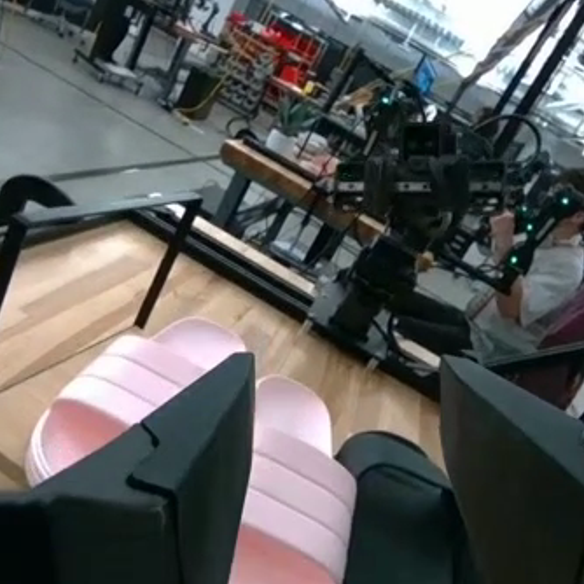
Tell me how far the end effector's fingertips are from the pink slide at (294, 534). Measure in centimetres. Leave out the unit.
21.8
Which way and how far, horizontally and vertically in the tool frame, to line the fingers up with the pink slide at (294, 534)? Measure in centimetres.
1.6 left, 16.8 down
